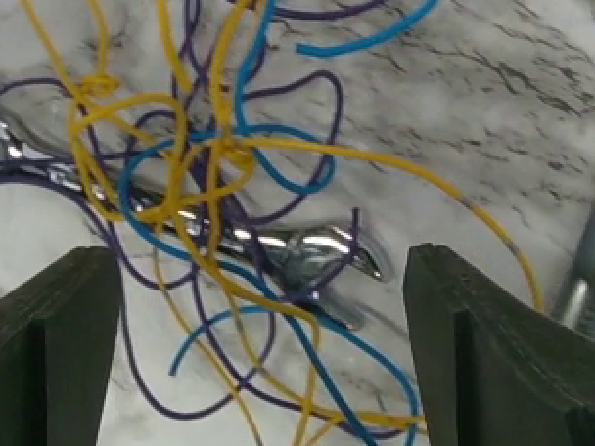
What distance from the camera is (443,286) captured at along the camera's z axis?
0.378ft

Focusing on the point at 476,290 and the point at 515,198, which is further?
the point at 515,198

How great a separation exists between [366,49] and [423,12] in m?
0.022

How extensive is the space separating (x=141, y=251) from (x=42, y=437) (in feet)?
0.458

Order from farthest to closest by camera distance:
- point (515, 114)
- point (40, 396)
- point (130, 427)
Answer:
point (130, 427) > point (515, 114) > point (40, 396)

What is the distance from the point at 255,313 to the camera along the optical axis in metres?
0.224

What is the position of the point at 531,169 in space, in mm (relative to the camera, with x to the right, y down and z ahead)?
(56, -13, 182)

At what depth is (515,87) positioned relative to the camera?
0.180 m

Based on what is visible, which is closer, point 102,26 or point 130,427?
point 102,26

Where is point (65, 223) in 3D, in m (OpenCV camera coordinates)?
(-0.075, 0.000, 0.248)

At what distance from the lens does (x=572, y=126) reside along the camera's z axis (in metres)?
0.176

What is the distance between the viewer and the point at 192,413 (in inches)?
9.52

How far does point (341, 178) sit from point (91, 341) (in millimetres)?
97

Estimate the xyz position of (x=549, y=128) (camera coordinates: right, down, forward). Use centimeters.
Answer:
(5.9, -2.2, 17.9)

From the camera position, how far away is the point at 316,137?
0.203m

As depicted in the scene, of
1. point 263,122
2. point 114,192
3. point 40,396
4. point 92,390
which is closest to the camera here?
point 40,396

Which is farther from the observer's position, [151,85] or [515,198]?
[151,85]

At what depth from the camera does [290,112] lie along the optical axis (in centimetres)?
20.6

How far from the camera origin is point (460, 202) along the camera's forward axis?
191mm

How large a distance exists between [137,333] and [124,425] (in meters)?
0.034

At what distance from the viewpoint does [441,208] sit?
19.4 centimetres

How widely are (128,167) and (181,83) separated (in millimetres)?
31

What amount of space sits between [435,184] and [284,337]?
0.063 meters
